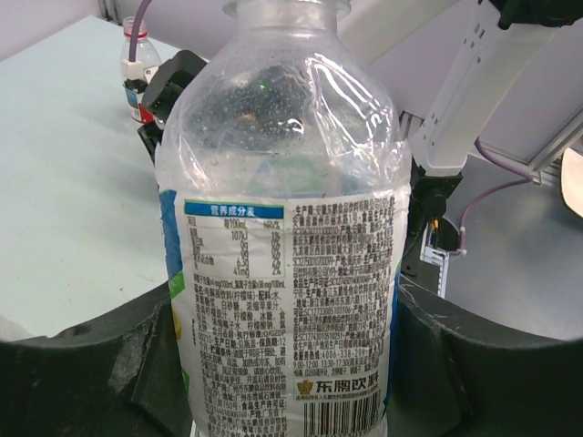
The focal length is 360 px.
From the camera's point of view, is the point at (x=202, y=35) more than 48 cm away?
yes
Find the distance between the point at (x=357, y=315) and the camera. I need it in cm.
The depth is 8.5 cm.
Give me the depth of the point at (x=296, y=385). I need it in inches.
The depth is 3.5 in.
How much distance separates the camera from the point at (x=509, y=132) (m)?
Estimated at 0.732 m.
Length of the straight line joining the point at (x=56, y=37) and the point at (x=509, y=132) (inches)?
It comes to 37.2 in.
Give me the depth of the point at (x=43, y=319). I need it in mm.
Somewhere near 405 mm.
